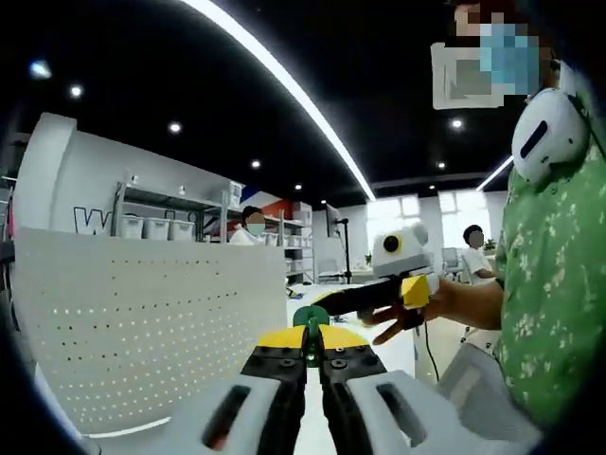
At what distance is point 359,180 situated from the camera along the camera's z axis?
4110 millimetres

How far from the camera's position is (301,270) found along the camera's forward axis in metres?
4.60

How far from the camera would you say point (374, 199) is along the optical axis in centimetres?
572.5

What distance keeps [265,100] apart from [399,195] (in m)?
4.82

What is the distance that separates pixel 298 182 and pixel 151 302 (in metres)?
4.74

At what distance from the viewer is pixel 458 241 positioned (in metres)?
4.37

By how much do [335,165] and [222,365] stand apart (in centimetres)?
418.2

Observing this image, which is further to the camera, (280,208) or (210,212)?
(280,208)

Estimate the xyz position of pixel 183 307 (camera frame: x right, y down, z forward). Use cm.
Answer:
(-23.9, 14.5, 30.9)

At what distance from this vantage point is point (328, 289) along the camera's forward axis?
1801 mm

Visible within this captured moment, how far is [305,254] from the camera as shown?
4970 millimetres

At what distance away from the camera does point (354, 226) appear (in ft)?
19.42

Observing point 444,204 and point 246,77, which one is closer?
point 246,77

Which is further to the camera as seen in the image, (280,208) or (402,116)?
(280,208)

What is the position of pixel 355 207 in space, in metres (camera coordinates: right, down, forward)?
(1.470, -0.763, 6.080)

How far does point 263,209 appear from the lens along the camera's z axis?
4498 mm

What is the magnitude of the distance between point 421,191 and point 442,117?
3.25 m
